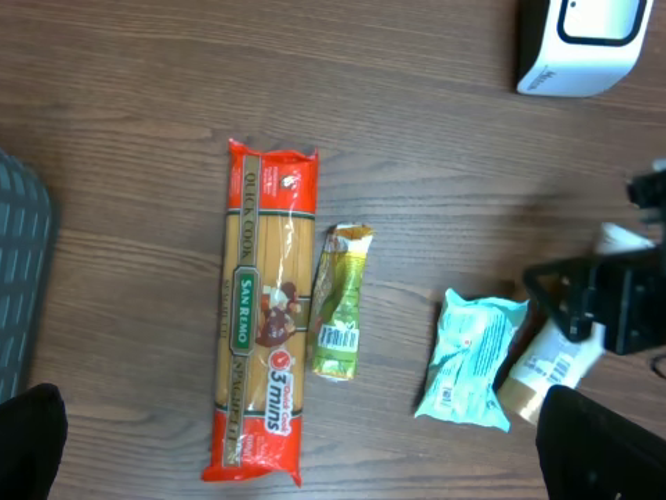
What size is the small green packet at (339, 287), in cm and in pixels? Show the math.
Actual size ≈ 13.9 cm
Opposite edges: (329, 378), (347, 223)
Size in pixels = √((347 - 329)² + (378 - 223)²) = 156 px
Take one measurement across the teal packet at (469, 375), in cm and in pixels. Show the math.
Actual size ≈ 11.5 cm
Opposite edges: (462, 422), (483, 299)
Size in pixels = √((483 - 462)² + (422 - 299)²) = 125 px
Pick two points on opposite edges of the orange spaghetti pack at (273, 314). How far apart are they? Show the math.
Actual size ≈ 8.1 cm
Opposite edges: (221, 311), (308, 316)
Size in pixels = √((308 - 221)² + (316 - 311)²) = 87 px
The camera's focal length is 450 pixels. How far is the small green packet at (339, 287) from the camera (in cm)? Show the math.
Distance from the camera = focal length · actual size / size in pixels = 450 · 13.9 / 156 = 40.1 cm
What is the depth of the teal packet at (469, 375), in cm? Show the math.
Distance from the camera = focal length · actual size / size in pixels = 450 · 11.5 / 125 = 41.4 cm
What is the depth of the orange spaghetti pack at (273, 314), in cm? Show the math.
Distance from the camera = focal length · actual size / size in pixels = 450 · 8.1 / 87 = 41.9 cm
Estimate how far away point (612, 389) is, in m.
0.444
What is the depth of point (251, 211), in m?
0.413
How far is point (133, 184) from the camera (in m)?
0.443
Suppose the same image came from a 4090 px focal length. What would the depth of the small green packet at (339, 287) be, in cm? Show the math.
Distance from the camera = focal length · actual size / size in pixels = 4090 · 13.9 / 156 = 364.4 cm
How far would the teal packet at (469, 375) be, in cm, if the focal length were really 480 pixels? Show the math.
Distance from the camera = focal length · actual size / size in pixels = 480 · 11.5 / 125 = 44.2 cm
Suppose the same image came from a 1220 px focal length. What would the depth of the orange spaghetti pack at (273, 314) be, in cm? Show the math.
Distance from the camera = focal length · actual size / size in pixels = 1220 · 8.1 / 87 = 113.6 cm
